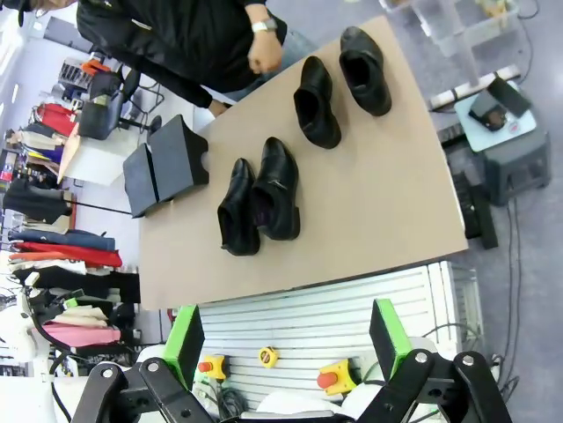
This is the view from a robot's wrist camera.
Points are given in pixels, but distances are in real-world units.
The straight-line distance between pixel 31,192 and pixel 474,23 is two hundred eighty-eight centimetres.
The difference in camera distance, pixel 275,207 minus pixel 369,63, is eleven centimetres.
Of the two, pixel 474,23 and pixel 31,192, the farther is pixel 31,192.
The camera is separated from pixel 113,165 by three hundred eighty-seven centimetres.
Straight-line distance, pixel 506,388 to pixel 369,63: one hundred thirty centimetres.
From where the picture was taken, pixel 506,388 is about ninety-three centimetres away.
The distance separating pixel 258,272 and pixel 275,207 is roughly twenty-one centimetres.
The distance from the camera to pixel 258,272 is eighty-one centimetres.
